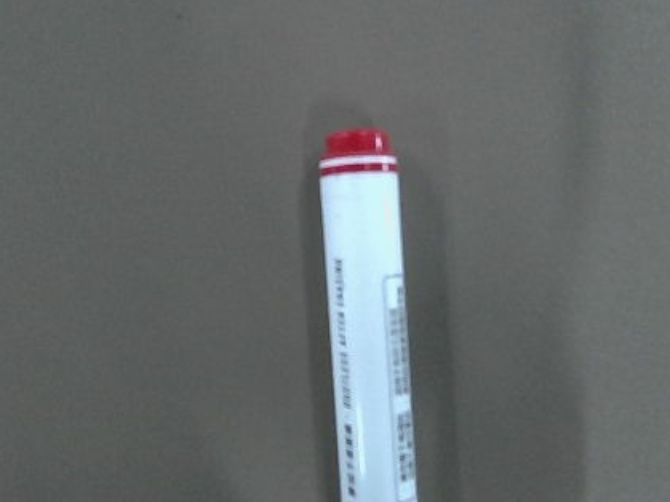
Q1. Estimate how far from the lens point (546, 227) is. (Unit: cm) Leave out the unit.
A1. 15.5

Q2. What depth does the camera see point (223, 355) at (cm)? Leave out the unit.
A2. 15.9

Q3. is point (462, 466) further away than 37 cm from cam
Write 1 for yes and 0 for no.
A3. 0

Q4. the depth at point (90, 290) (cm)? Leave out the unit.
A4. 16.0

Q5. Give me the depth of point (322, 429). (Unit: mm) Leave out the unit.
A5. 158

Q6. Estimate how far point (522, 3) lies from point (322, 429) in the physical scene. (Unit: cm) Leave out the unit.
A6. 10.0

